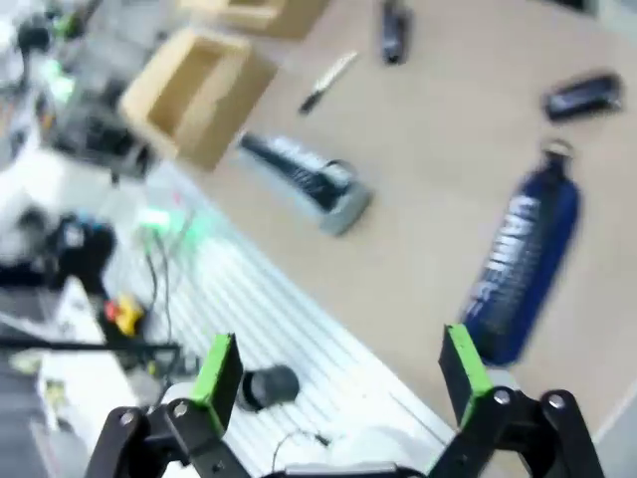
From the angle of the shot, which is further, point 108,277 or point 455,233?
point 108,277

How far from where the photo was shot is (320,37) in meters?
0.585

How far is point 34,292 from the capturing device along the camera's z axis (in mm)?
2246

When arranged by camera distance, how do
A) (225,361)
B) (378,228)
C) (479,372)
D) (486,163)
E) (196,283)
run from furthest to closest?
(196,283) → (378,228) → (486,163) → (225,361) → (479,372)

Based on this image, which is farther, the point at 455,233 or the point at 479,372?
the point at 455,233

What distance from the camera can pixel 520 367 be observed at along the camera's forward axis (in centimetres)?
35.4

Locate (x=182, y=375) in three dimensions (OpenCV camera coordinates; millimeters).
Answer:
(-311, 298, 759)

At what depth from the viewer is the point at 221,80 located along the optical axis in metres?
0.576

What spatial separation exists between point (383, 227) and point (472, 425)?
397 mm

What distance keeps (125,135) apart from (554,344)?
260.6 cm

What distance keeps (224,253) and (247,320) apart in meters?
0.163

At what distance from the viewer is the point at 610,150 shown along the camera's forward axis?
33.2 cm

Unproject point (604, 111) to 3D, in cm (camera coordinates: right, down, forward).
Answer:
(37.1, -17.5, 33.8)

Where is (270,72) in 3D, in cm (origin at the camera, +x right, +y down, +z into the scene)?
(-8.7, -31.7, 60.5)

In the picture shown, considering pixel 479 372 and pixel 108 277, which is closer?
pixel 479 372

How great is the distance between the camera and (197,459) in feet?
0.260

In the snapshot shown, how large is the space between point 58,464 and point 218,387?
38.70 inches

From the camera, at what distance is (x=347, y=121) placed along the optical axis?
52.4cm

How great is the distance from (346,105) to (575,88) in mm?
337

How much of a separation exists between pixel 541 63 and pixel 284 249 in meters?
0.469

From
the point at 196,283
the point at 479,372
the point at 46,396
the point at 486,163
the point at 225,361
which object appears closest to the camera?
the point at 479,372

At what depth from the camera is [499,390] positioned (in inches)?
3.58

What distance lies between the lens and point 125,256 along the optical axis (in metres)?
0.978
